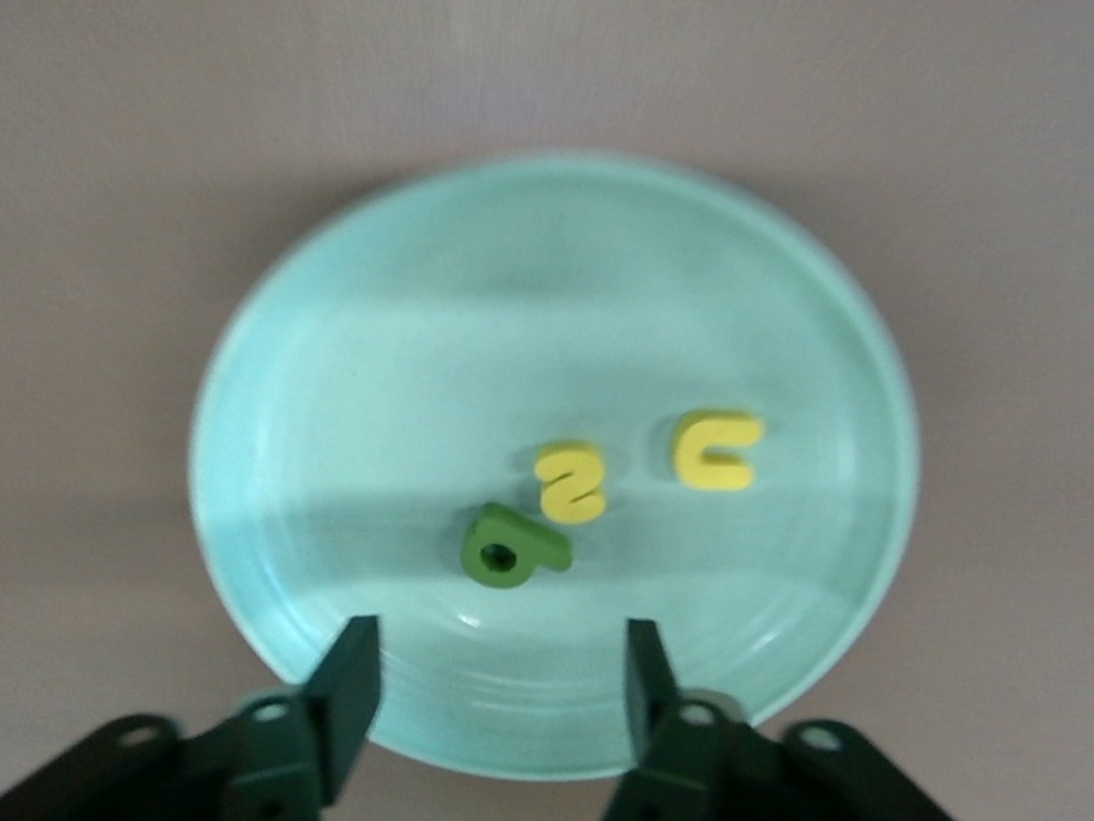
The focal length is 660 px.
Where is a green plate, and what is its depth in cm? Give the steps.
Pixel: (342, 360)
Edge pixels: (215, 589), (891, 342)
Span in pixels = √((891 - 215)² + (589 - 342)²) = 720 px
Physical span ≈ 20.0 cm
Distance from the camera = focal length × physical span / span in pixels = 660 × 20.0 / 720 = 18.3 cm
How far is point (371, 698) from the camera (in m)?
0.15
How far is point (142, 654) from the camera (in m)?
0.24
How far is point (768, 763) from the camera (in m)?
0.11
